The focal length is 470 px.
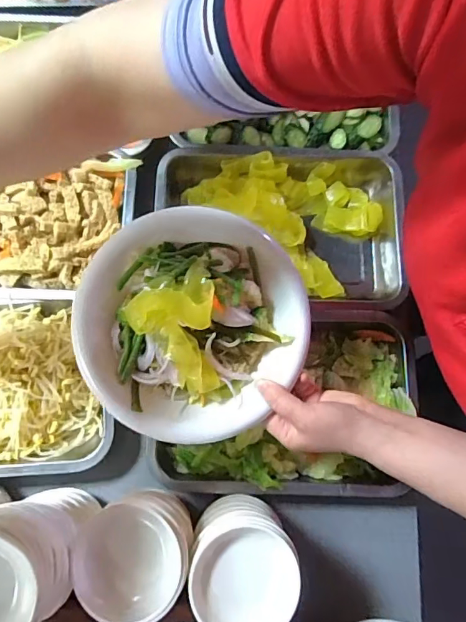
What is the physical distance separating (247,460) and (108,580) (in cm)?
18.0

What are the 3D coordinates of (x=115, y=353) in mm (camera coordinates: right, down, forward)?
(-108, 39, 437)

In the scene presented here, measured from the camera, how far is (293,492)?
507mm

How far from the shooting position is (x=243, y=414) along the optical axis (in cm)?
43.6

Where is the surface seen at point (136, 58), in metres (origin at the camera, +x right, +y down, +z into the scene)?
(-0.056, -0.146, 0.275)

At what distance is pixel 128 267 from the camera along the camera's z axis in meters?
0.45

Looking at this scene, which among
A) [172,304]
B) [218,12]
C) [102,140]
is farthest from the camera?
[172,304]

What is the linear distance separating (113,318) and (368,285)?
328 mm

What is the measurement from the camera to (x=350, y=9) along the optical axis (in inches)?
8.03

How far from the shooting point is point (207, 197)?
0.60 m

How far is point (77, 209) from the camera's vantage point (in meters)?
0.58

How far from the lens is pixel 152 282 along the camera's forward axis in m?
0.42

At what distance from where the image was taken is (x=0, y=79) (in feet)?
0.91

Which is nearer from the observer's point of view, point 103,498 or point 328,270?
point 103,498

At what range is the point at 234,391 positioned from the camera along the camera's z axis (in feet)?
1.46

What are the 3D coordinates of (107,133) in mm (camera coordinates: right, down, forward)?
(-83, -117, 313)

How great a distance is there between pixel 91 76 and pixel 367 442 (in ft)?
1.13

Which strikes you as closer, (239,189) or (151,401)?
(151,401)

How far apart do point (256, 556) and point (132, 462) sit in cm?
20.6

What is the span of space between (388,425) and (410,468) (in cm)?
3.8

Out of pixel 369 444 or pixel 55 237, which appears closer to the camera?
pixel 369 444

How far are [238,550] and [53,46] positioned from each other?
393 millimetres

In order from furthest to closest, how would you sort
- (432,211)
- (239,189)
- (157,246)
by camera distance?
1. (239,189)
2. (157,246)
3. (432,211)
